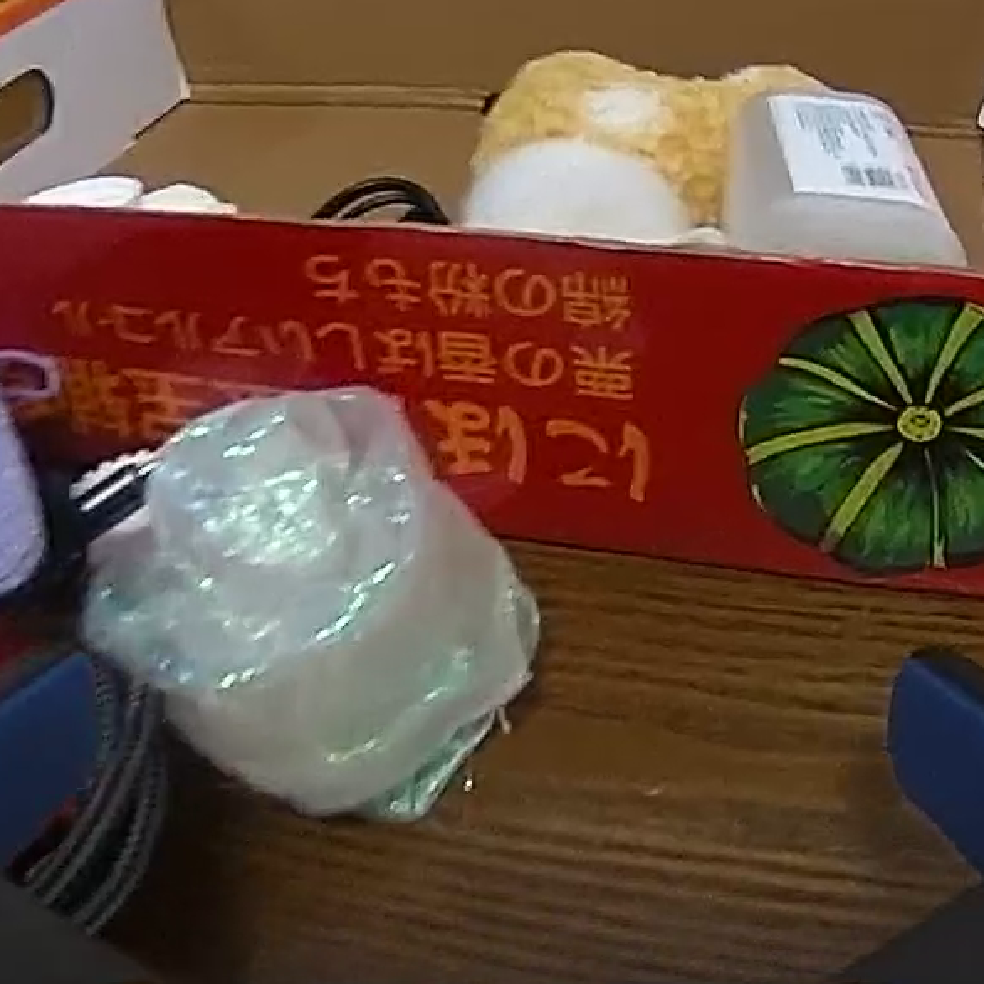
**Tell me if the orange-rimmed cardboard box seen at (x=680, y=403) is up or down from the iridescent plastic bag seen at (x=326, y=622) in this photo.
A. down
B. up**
B.

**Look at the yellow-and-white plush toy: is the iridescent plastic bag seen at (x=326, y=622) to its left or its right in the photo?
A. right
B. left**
B.

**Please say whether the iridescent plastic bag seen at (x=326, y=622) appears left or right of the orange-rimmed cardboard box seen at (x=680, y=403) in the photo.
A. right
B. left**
B.

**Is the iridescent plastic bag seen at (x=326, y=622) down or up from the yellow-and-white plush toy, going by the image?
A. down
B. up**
A.

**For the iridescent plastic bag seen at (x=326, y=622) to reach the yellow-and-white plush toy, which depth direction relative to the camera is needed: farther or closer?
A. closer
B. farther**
B.

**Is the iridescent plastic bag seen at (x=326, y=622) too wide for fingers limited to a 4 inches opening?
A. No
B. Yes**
A.

